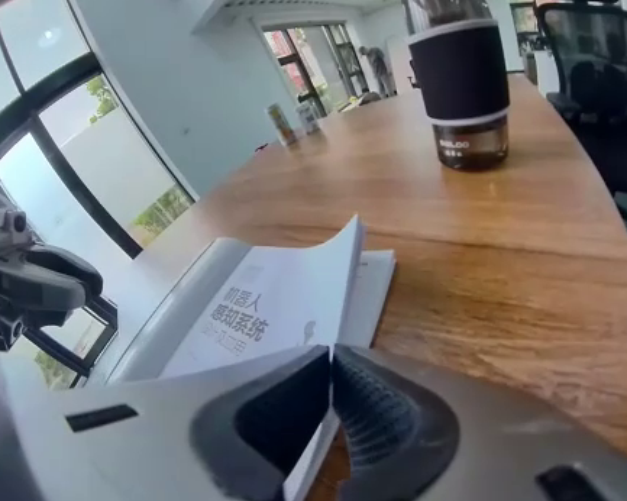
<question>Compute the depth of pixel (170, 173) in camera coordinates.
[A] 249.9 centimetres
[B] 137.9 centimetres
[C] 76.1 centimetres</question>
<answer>[A] 249.9 centimetres</answer>
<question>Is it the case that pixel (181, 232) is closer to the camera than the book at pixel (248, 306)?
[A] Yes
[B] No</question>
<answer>[B] No</answer>
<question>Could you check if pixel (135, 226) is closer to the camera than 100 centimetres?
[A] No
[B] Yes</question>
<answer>[A] No</answer>
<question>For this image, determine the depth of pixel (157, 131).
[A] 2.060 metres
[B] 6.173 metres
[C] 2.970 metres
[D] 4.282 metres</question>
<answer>[A] 2.060 metres</answer>
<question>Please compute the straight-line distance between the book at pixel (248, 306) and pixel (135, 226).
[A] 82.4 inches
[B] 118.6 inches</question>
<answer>[B] 118.6 inches</answer>
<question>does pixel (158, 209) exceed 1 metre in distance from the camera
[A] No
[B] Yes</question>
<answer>[B] Yes</answer>
